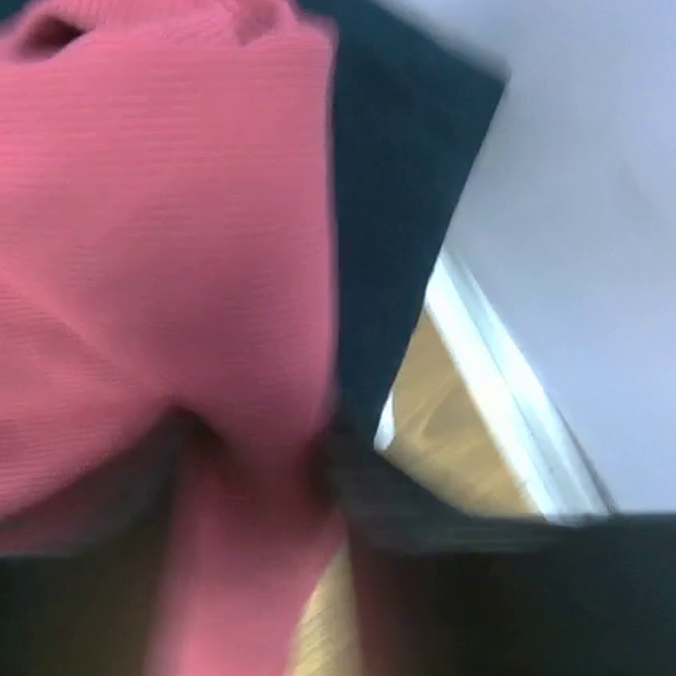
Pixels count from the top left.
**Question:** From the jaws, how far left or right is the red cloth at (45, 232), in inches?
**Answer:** Looks like 1.3 in left.

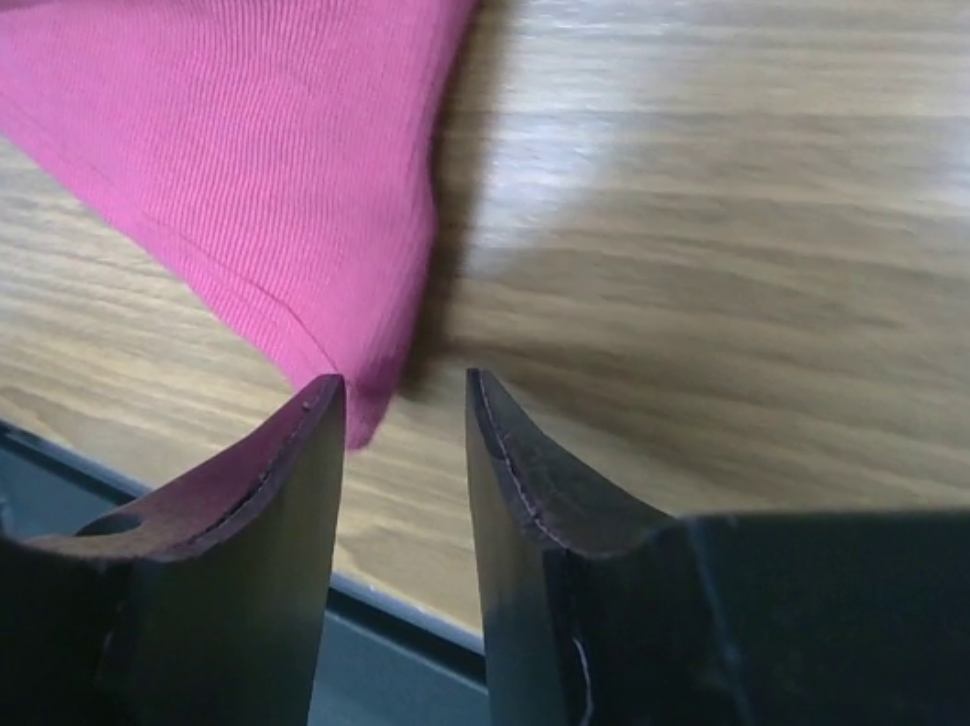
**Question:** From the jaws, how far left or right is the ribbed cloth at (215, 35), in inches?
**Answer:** Looks like 1.6 in left.

